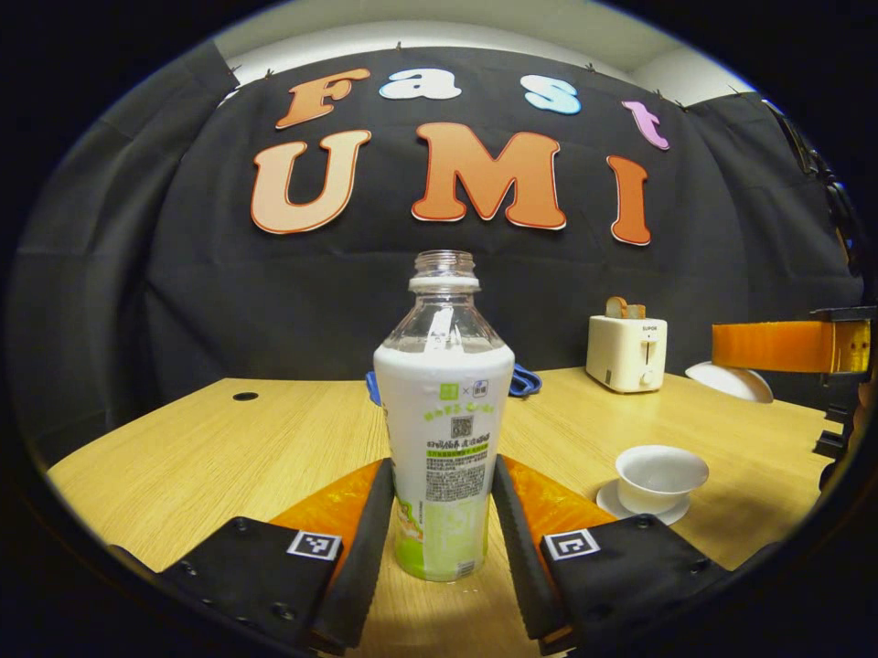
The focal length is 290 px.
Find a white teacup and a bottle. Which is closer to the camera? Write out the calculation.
White teacup: pixel (646, 490), depth ≈ 14.3 cm
Bottle: pixel (443, 357), depth ≈ 9.5 cm
Compare the depths: 9.5 < 14.3
Closer to the camera: bottle
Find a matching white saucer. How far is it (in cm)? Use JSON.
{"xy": [605, 499], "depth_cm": 18.2}
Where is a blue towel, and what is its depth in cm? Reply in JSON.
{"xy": [528, 382], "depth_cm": 52.3}
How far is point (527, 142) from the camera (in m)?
0.56
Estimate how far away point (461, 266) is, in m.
0.11
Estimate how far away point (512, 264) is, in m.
0.61
